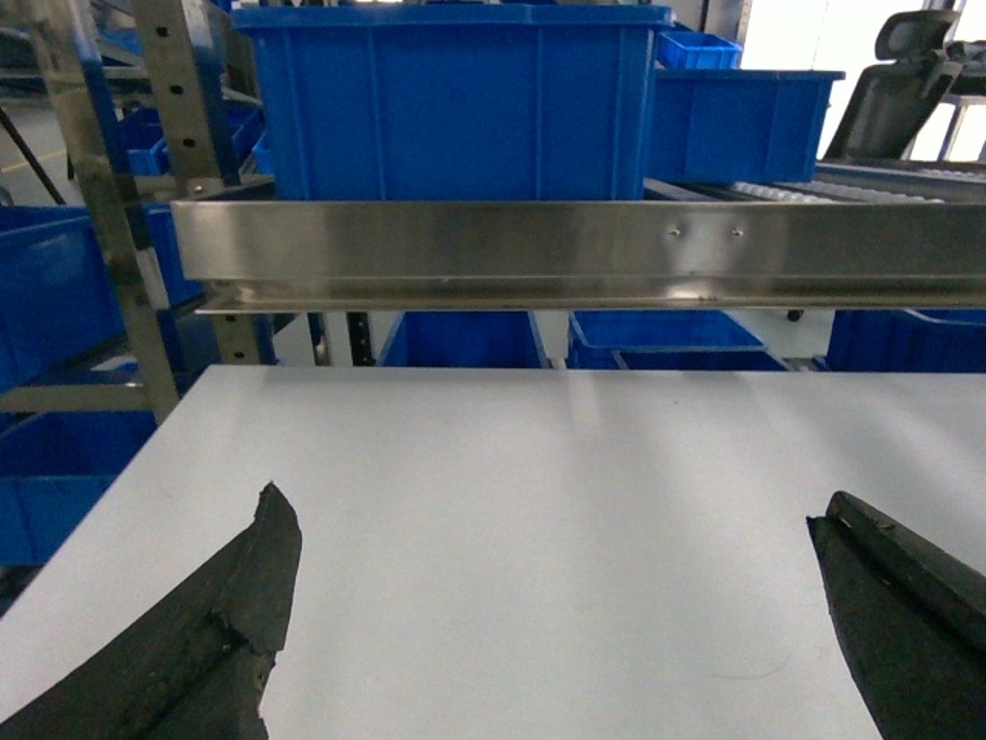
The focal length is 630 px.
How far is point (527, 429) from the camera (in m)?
0.560
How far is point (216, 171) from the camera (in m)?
0.654
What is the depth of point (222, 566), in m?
0.085
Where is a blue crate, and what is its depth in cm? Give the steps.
Position in the image: (450, 100)
Edges: (265, 101), (646, 101)
Size in pixels = 646 - 265 = 381 px
Physical size ≈ 32.3 cm
Depth = focal length × physical size / size in pixels = 630 × 32.3 / 381 = 53.4 cm
